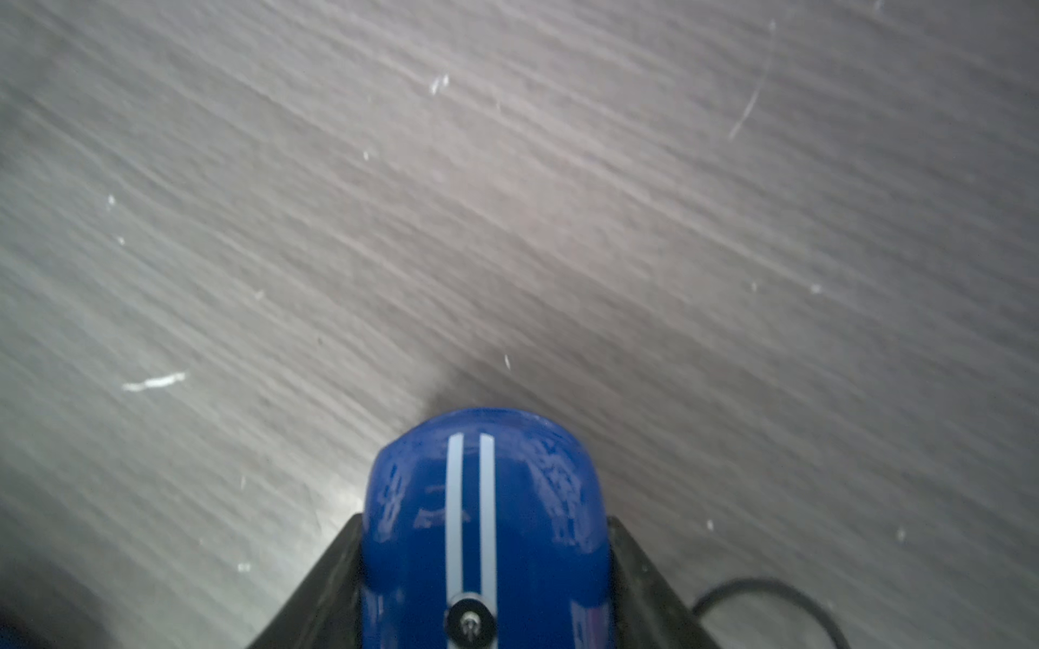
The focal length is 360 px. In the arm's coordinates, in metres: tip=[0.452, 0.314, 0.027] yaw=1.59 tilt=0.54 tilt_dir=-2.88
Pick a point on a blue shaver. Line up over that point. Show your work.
Blue shaver: at (483, 534)
Where the gripper would land: (504, 534)
Gap right in the image ≈ -0.001 m
Gap up in the image ≈ 0.011 m
Image right, in the arm's axes = (cos(yaw), sin(yaw)) = (cos(1.59), sin(1.59)) = (-0.019, 1.000)
Image up, in the arm's axes = (-sin(yaw), cos(yaw)) = (-1.000, -0.019)
Move = gap right × image right + gap up × image up = -0.001 × (-0.019, 1.000) + 0.011 × (-1.000, -0.019) = (-0.011, -0.001) m
Goal = tip + move = (0.452, 0.314) + (-0.011, -0.001) = (0.441, 0.313) m
Length of the move = √((-0.011)² + (-0.001)²) = 0.011 m
Lined up before moving (within 0.02 m)? 0.011 < 0.02, so yes
